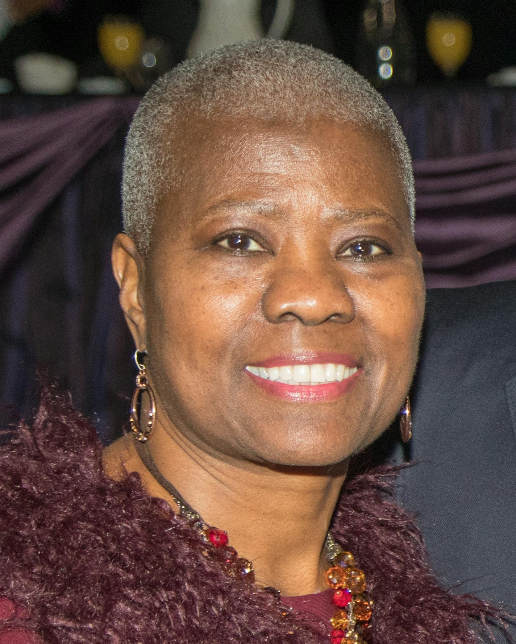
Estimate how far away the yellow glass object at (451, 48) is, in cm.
305.3
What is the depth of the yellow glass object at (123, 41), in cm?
288.5
